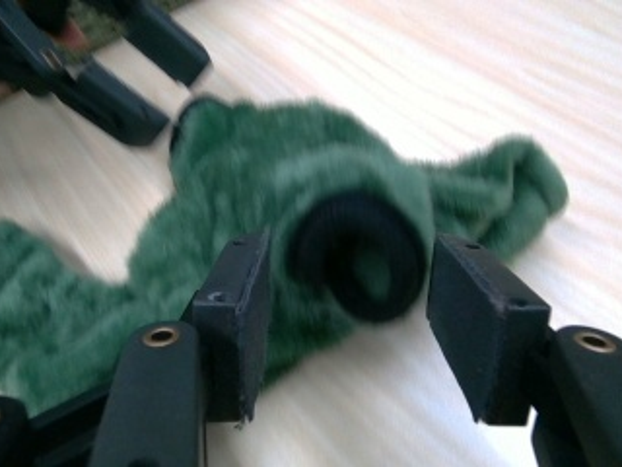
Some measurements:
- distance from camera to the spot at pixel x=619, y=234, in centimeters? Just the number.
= 19.9
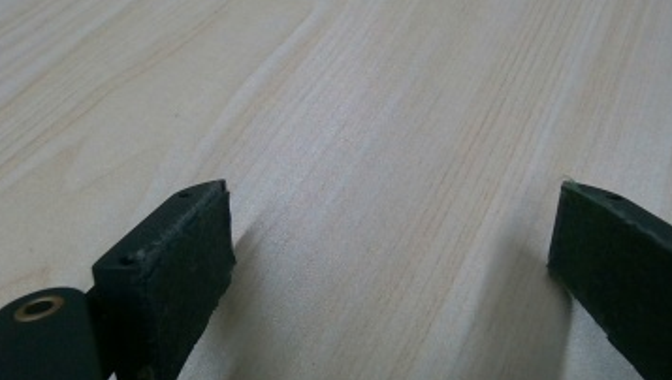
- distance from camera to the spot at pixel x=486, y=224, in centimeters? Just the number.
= 10.6
